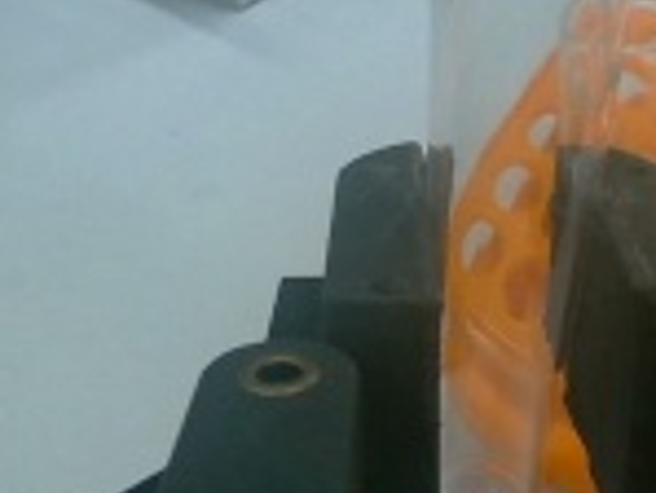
Input: distance camera the point at (222, 429)
(A) 6.8 centimetres (B) 3.1 centimetres
Output: (A) 6.8 centimetres
Input: distance camera the point at (354, 121)
(A) 53.8 centimetres (B) 17.9 centimetres (C) 31.0 centimetres (D) 10.3 centimetres
Output: (C) 31.0 centimetres
Input: distance camera the point at (495, 50)
(A) 7.1 centimetres (B) 9.9 centimetres
Output: (A) 7.1 centimetres
